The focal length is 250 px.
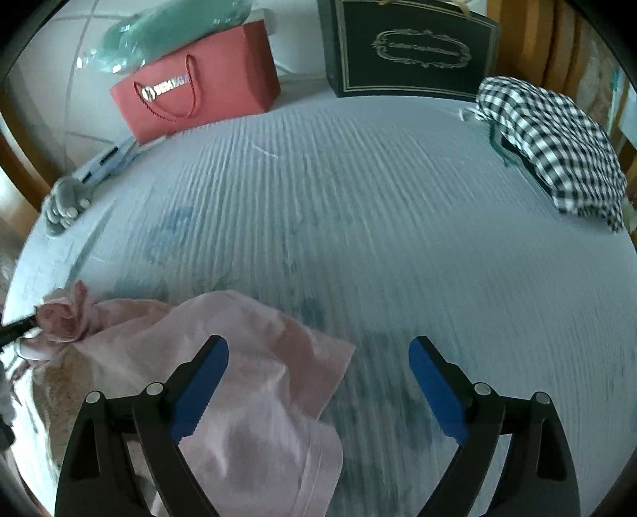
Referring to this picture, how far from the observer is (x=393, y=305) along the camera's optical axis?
153 mm

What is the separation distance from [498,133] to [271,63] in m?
0.36

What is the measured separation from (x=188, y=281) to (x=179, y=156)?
8.54 inches

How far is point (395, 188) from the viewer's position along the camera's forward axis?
19.9 centimetres

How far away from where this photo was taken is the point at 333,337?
148 millimetres

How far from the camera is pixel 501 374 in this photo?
118mm

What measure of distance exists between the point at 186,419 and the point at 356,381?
0.10 m

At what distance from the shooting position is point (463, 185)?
0.20 meters

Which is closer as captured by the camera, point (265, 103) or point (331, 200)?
point (331, 200)

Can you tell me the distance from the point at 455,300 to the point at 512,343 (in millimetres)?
57

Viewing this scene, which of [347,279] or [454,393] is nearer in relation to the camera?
[454,393]

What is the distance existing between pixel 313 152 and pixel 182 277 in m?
0.18

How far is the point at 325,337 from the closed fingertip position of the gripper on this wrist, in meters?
0.02

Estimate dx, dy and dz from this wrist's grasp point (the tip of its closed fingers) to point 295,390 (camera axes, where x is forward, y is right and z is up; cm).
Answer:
(0.2, -1.3, -3.5)

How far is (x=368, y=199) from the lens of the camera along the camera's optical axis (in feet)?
0.65

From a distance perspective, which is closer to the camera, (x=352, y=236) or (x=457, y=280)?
(x=457, y=280)

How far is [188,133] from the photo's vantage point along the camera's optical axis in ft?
1.02

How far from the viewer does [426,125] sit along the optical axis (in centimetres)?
24.9

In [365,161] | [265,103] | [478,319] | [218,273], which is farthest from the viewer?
[265,103]

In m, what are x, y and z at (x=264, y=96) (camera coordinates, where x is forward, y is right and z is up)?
(0.286, -0.076, 0.254)

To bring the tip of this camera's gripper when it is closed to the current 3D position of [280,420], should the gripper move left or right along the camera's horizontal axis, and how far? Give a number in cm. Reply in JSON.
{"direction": "left", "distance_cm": 2.2}

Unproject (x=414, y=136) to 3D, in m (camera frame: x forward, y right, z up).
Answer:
(0.238, 0.114, 0.156)

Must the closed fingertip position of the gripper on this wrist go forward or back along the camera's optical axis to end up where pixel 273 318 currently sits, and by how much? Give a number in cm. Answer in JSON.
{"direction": "forward", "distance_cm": 2.2}

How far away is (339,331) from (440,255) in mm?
93

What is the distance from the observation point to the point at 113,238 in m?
0.23

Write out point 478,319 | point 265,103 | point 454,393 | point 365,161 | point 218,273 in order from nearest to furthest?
1. point 454,393
2. point 478,319
3. point 218,273
4. point 365,161
5. point 265,103

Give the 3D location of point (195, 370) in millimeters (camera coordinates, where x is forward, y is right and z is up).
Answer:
(82, -48, -40)
